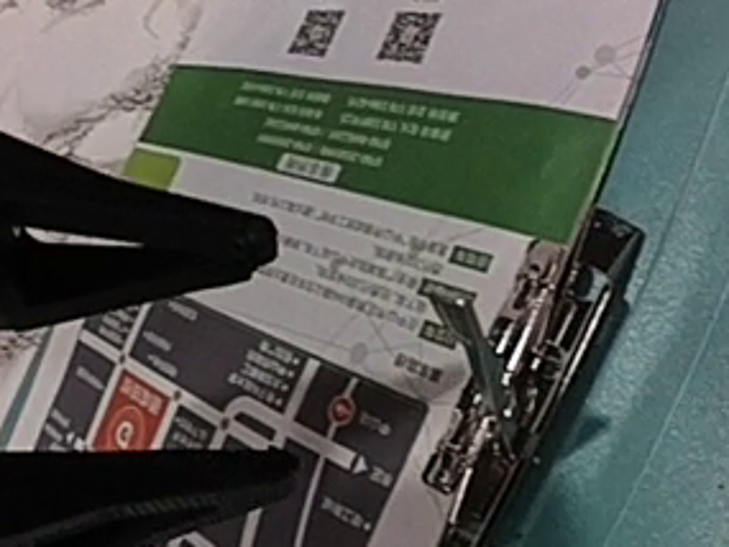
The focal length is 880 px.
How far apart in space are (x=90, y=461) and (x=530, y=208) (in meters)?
0.145

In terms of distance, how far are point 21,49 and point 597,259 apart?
388 millimetres

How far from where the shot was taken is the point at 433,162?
0.870ft

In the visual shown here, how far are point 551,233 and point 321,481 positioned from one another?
0.095 m

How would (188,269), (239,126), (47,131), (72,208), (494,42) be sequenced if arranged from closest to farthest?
1. (72,208)
2. (188,269)
3. (494,42)
4. (239,126)
5. (47,131)

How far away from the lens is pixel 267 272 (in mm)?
287

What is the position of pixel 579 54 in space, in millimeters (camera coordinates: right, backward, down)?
(64, -248, -64)

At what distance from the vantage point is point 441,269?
249 mm

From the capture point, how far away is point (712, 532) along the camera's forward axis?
183mm

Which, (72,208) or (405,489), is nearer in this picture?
(72,208)

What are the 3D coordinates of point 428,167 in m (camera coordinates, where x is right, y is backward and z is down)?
(0.020, -0.267, -0.032)

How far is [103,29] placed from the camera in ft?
1.395

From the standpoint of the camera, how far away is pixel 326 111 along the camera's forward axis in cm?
30.3

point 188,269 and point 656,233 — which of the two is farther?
point 656,233

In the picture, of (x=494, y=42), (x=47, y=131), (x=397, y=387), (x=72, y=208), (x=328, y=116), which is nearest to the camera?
(x=72, y=208)

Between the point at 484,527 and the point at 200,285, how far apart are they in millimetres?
92

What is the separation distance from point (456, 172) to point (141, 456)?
0.486 ft

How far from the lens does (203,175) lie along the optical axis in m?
0.328

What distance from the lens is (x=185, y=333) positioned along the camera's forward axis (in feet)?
0.990

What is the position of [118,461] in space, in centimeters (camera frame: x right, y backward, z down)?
(-4.0, -13.7, 3.1)

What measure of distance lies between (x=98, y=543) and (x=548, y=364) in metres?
0.118

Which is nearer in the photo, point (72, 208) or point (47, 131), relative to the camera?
point (72, 208)

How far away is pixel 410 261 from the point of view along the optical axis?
25.7cm
